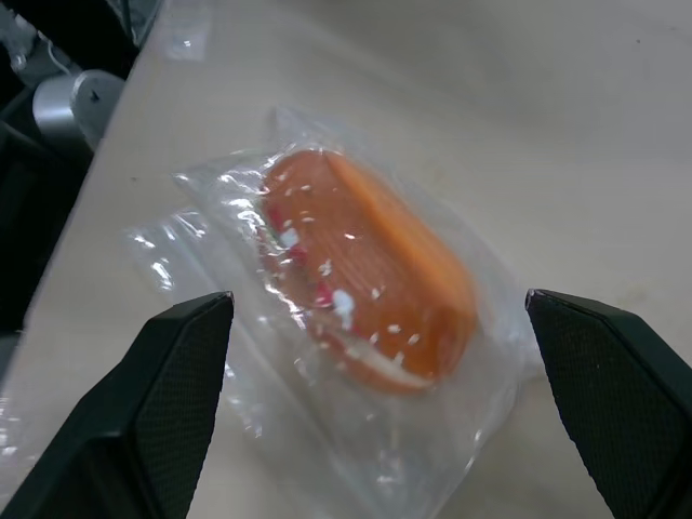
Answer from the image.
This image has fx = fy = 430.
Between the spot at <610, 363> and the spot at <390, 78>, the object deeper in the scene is the spot at <390, 78>.
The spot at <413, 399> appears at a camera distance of 0.114 m.
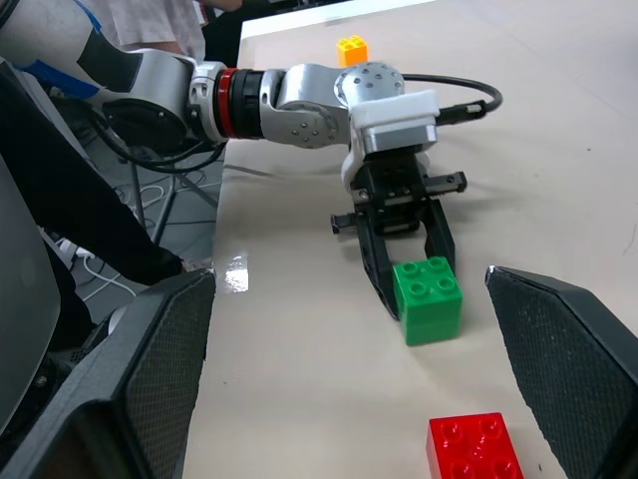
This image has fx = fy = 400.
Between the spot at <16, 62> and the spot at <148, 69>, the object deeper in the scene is the spot at <148, 69>.
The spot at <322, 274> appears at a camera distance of 0.275 m.
